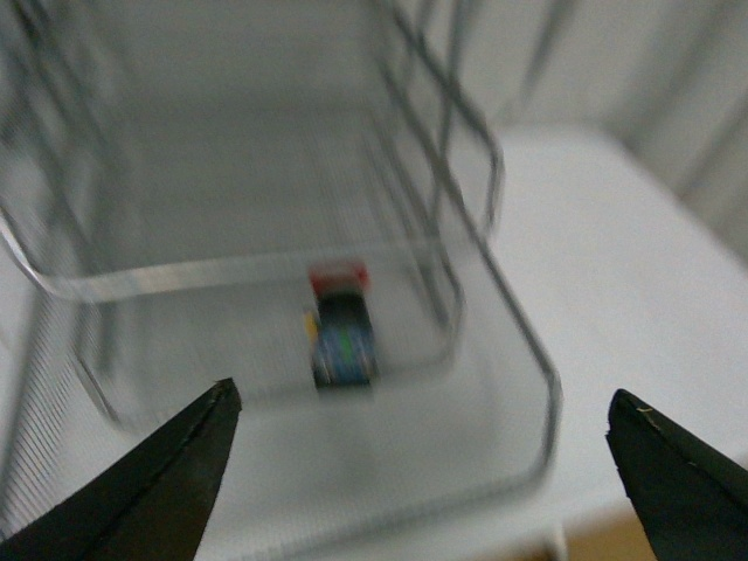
With respect to the fingers, the blurred button @ (341, 332) is located on the left.
To be level with the blurred button @ (341, 332), the gripper must still advance 147 mm.
